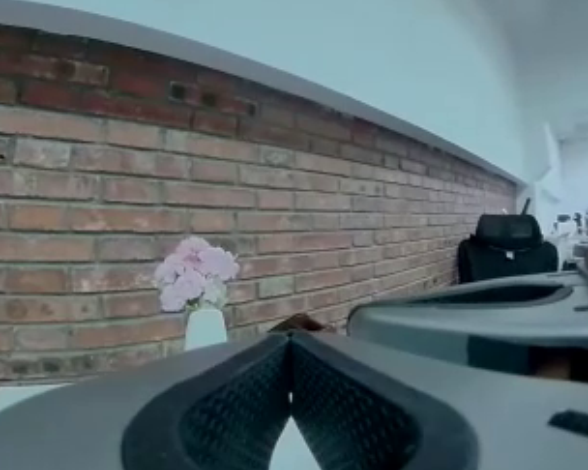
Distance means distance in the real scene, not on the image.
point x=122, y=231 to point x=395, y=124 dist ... 0.886 meters
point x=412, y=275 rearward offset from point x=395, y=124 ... 0.275 meters
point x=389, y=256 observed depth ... 1.087 meters
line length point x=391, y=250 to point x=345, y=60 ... 0.702 meters
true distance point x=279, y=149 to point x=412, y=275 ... 0.822 meters
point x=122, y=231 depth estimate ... 0.529 meters
